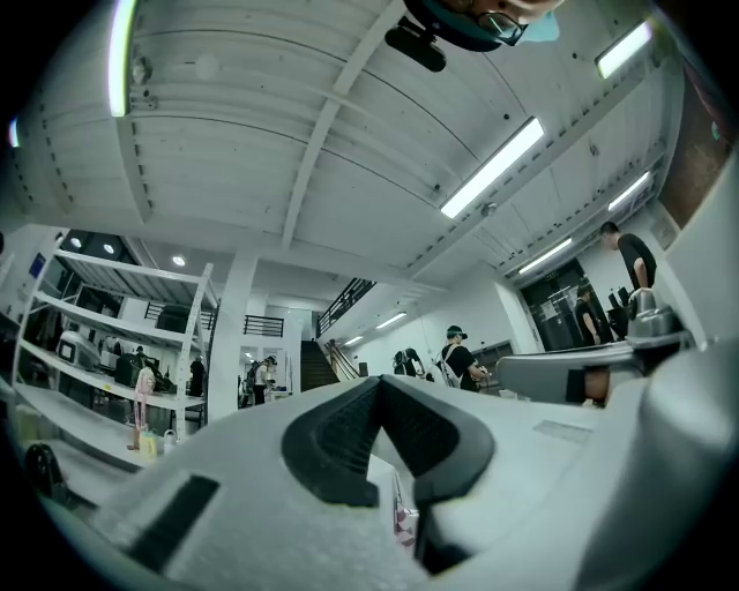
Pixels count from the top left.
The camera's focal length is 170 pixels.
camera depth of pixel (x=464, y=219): 209.8 cm
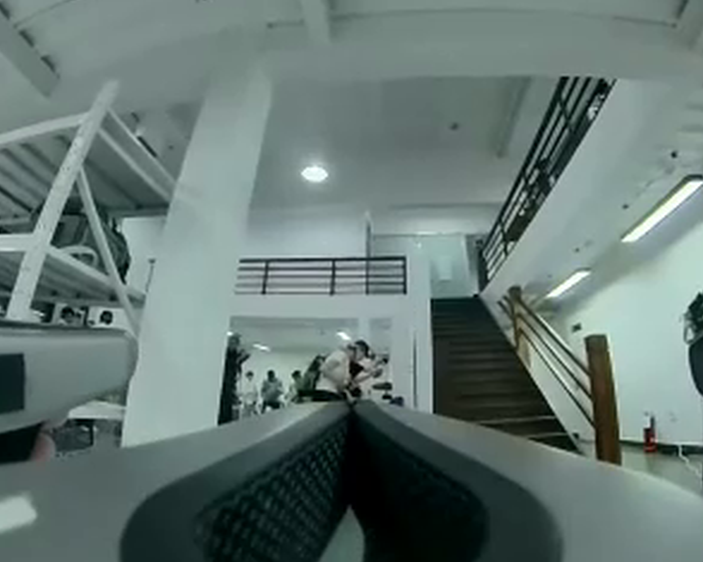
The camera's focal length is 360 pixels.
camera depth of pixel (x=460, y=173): 697.9 cm
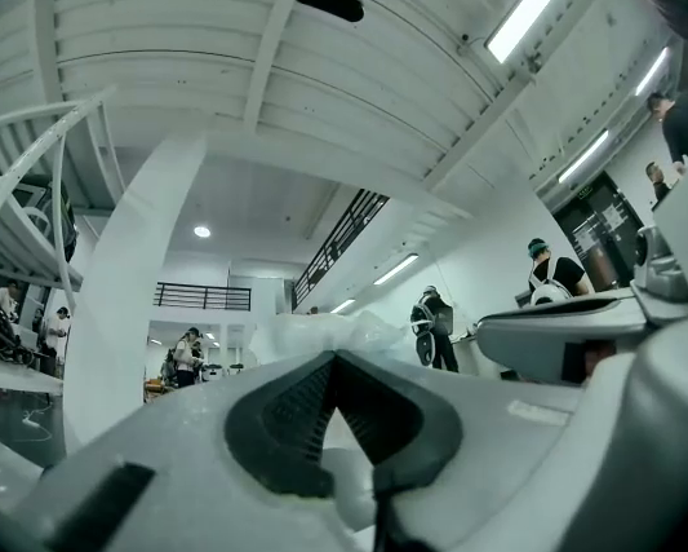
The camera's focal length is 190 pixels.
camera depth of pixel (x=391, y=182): 194.8 cm
